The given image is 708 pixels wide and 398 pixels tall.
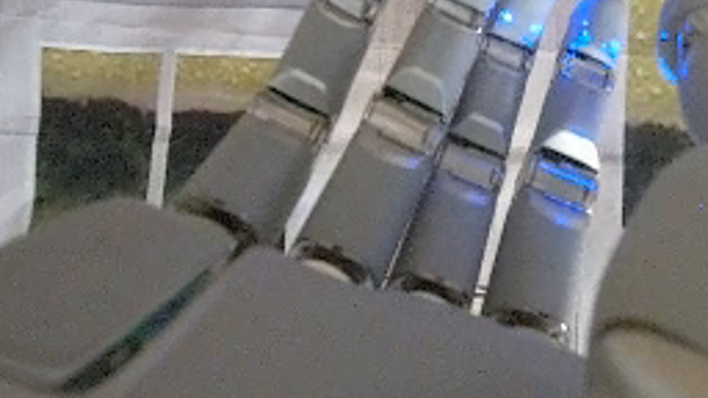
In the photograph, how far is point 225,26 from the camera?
39.8 centimetres

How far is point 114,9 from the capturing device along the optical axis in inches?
16.36

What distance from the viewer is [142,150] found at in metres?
0.411

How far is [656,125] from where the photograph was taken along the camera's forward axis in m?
0.312

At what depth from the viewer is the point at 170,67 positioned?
408 mm

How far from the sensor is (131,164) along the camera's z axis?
0.413m
